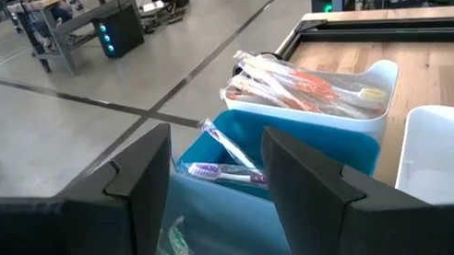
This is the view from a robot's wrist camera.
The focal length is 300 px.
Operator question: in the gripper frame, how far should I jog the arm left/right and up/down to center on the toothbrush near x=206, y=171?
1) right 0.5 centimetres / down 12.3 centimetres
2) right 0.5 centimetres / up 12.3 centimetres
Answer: 1)
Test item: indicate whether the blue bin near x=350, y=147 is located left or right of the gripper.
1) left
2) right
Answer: 2)
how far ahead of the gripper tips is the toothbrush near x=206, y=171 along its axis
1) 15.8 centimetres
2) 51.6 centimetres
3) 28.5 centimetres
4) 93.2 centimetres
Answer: 1)
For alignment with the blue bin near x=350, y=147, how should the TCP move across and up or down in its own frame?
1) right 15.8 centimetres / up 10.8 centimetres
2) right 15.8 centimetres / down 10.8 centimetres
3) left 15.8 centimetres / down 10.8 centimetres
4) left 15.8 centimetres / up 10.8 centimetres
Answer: 2)
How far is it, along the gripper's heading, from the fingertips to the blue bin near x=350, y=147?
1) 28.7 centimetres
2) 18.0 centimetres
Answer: 2)
